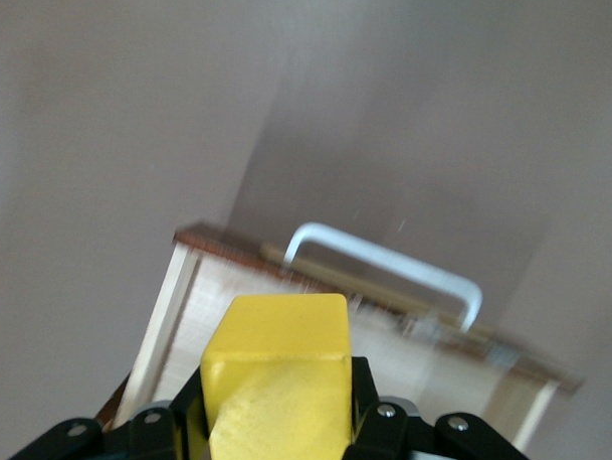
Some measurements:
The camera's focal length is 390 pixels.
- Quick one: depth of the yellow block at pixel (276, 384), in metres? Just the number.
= 0.140
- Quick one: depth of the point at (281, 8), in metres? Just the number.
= 0.407
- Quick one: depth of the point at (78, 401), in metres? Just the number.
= 0.487
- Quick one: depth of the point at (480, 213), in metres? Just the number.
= 0.449
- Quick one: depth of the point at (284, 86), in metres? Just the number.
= 0.424
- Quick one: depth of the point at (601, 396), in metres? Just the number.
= 0.474
